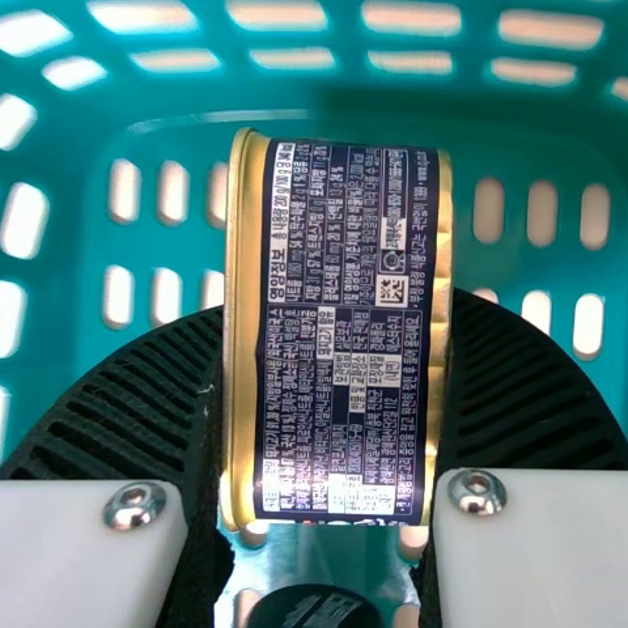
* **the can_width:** 0.047 m
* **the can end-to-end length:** 0.082 m
